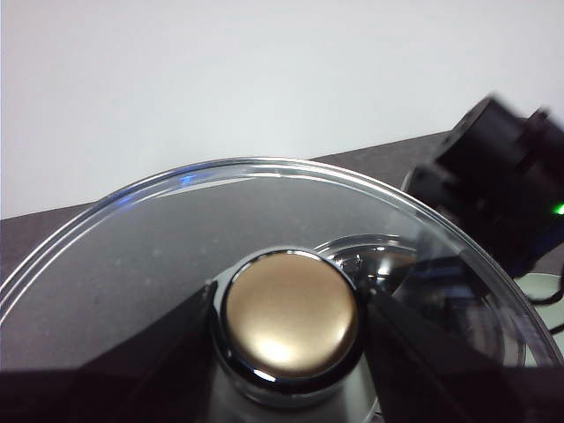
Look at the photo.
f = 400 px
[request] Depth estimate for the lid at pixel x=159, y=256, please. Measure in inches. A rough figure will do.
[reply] roughly 7 in
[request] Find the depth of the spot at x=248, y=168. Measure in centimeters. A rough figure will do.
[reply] roughly 20 cm
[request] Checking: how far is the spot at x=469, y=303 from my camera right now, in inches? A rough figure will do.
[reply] roughly 7 in
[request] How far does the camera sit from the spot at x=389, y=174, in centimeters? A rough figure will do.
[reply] roughly 86 cm
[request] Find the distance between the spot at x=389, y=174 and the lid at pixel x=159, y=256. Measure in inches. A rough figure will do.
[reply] roughly 29 in
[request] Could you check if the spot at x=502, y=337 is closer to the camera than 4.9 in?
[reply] no
